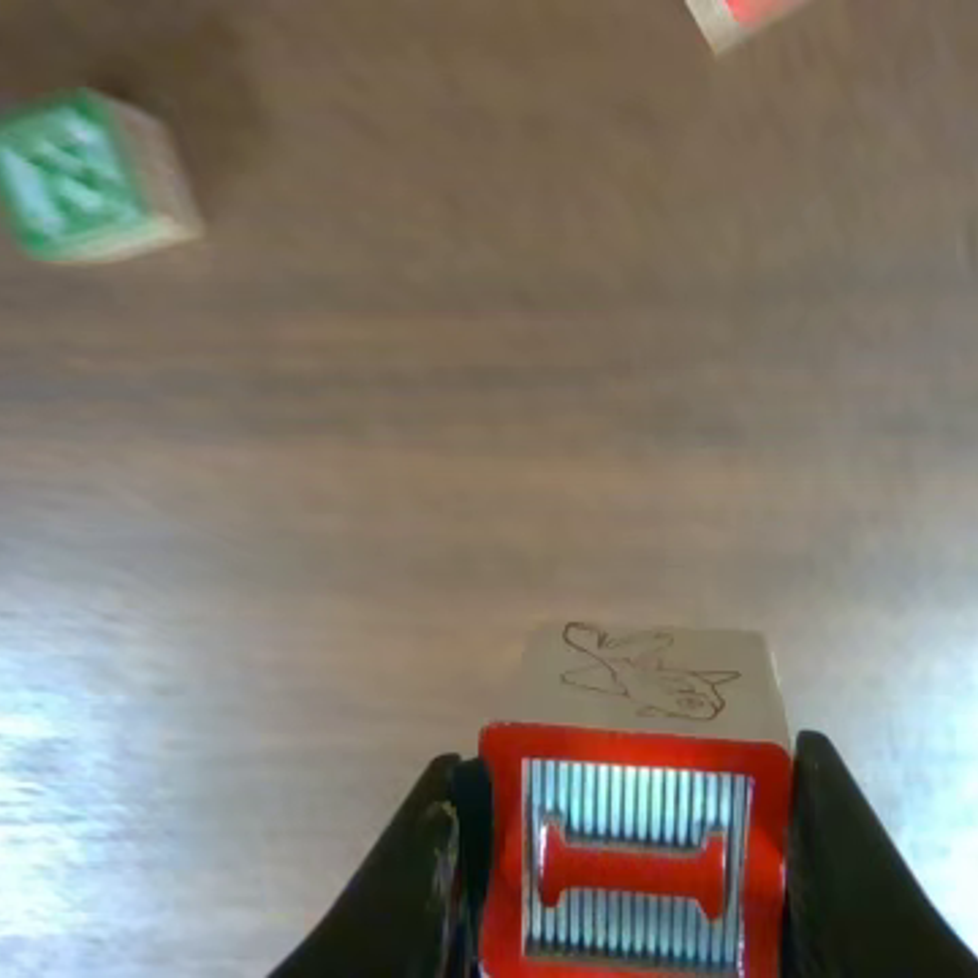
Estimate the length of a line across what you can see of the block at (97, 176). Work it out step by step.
Physical span ≈ 4.2 cm
Opposite edges: (6, 210), (175, 149)
Apparent span = √((175 - 6)² + (210 - 149)²) = 180 px
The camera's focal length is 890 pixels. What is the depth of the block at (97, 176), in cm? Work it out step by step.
Distance from the camera = focal length × physical span / apparent span = 890 × 4.2 / 180 = 20.8 cm
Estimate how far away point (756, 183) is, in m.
0.240
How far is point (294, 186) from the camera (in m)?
0.234
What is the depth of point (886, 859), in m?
0.072
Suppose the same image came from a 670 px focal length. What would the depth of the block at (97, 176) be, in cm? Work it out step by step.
Distance from the camera = focal length × physical span / apparent span = 670 × 4.2 / 180 = 15.6 cm
